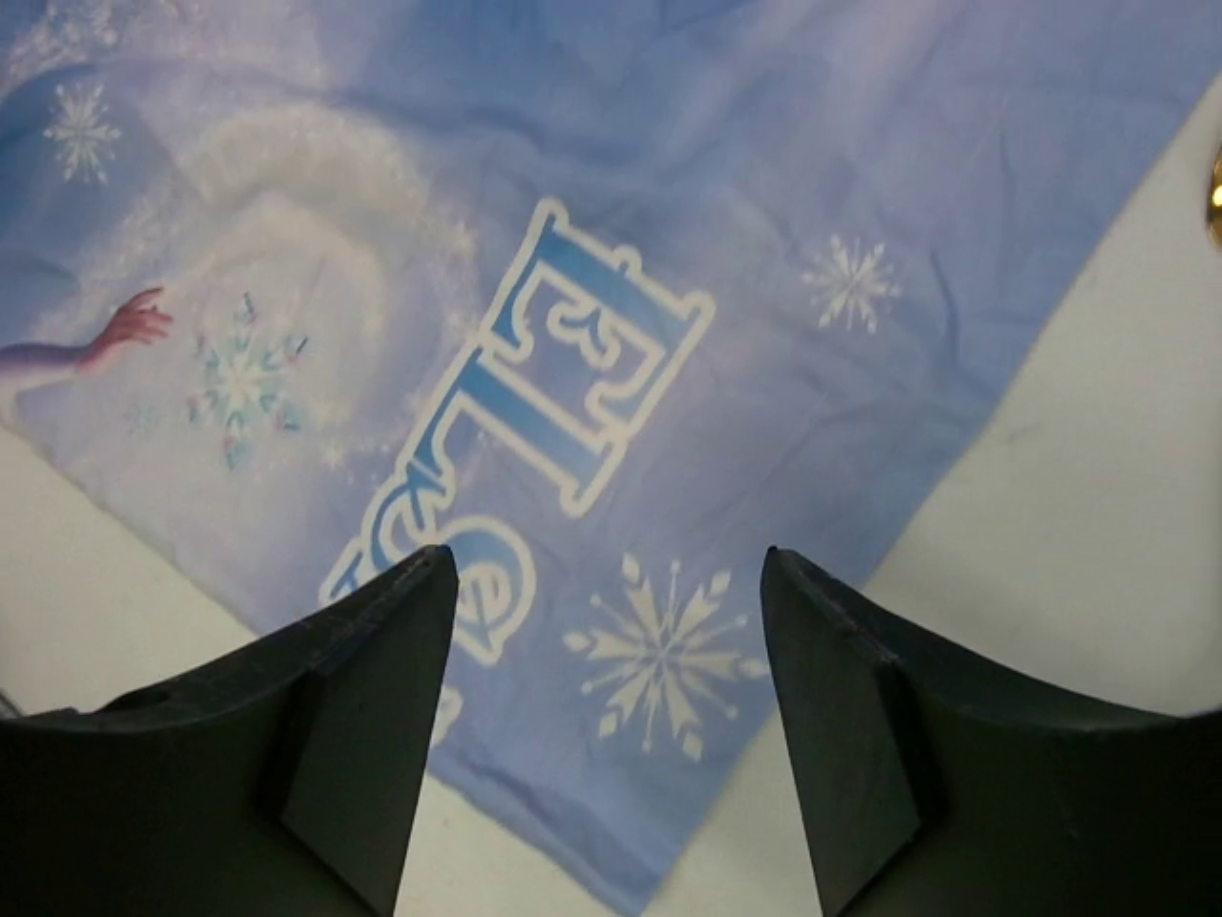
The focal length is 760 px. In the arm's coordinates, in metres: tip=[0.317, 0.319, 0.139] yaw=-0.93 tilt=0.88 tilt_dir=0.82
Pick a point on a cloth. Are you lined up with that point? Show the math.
Cloth: pixel (621, 297)
Spot straight below the gripper: (684, 513)
Error right in the image: about -0.023 m
Error up in the image: about 0.081 m
Image right, in the arm's axes = (cos(yaw), sin(yaw)) = (cos(-0.93), sin(-0.93)) = (0.598, -0.802)
Image up, in the arm's axes = (-sin(yaw), cos(yaw)) = (0.802, 0.598)
Move = error right * image right + error up * image up = -0.023 * (0.598, -0.802) + 0.081 * (0.802, 0.598) = (0.051, 0.067) m
New position = tip + move = (0.317, 0.319) + (0.051, 0.067) = (0.368, 0.386) m
Length of the move = sqrt(0.051^2 + 0.067^2) = 0.084 m
Lined up (within 0.02 m)? 0.084 >= 0.02, so no
